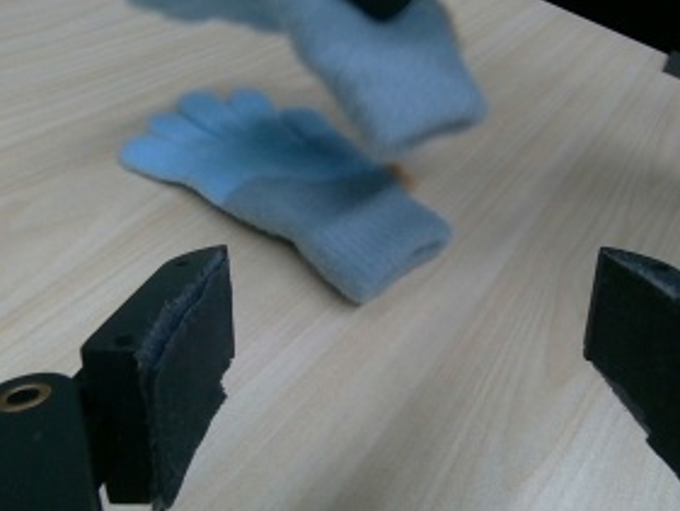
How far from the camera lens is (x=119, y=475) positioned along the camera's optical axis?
0.07 metres

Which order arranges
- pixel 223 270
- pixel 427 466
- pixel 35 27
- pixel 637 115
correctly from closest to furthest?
pixel 223 270
pixel 427 466
pixel 35 27
pixel 637 115

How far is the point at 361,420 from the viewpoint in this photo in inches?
6.29

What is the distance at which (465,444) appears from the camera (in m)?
0.16

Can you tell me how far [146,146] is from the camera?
8.67 inches

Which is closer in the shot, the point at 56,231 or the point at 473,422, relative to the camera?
the point at 473,422

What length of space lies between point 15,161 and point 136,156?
45 millimetres

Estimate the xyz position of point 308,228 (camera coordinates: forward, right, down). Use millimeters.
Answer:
(184, -11, -9)

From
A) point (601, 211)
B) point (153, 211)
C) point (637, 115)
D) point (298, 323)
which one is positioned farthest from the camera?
point (637, 115)

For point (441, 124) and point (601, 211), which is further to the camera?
point (601, 211)

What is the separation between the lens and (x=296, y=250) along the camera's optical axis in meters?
0.20

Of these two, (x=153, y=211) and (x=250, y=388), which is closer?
(x=250, y=388)

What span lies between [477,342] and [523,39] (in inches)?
10.96

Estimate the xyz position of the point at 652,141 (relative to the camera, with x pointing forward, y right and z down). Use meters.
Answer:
(0.302, 0.187, -0.068)

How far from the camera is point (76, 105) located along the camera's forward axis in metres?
0.24

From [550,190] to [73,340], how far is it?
0.21 metres

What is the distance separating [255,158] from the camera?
0.22m

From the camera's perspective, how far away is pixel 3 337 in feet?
0.53

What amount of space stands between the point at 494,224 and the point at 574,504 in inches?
4.63

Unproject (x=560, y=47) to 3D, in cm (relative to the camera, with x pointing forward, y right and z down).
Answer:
(37.5, 16.2, -15.3)

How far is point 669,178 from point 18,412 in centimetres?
31.3

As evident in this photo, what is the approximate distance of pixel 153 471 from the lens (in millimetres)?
71

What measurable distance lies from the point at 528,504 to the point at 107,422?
127 mm
